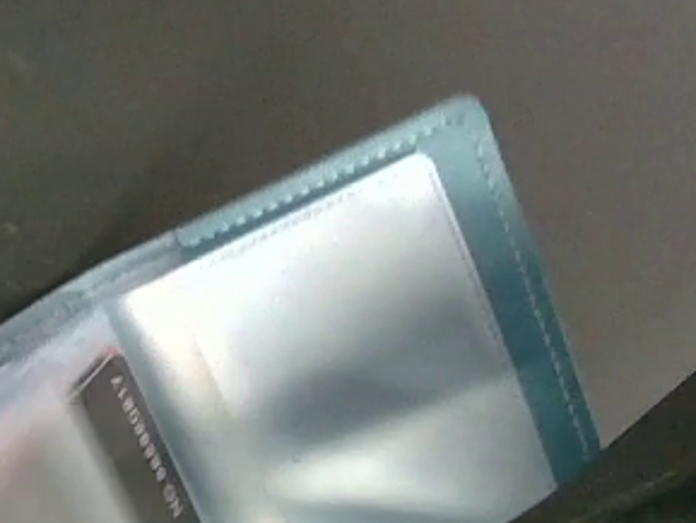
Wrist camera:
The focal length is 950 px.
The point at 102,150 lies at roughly 17.0 centimetres from the camera.
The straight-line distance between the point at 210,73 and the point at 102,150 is 3.4 centimetres.
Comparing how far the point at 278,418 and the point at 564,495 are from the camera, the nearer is the point at 564,495.
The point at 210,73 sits 19.3 centimetres from the camera.
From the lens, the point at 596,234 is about 31.2 centimetres away.
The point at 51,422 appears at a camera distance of 15.0 centimetres.
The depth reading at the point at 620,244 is 32.5 centimetres.
